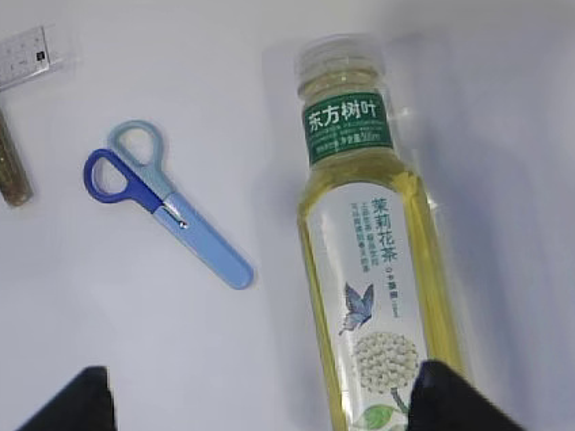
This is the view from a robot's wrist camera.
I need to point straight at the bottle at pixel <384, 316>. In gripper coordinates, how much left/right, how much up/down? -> 5.6 centimeters right, then 7.2 centimeters down.
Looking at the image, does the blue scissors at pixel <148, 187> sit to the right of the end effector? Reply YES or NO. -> NO.
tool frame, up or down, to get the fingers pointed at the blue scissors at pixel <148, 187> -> Down.
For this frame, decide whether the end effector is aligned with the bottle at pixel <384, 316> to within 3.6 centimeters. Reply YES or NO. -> NO.
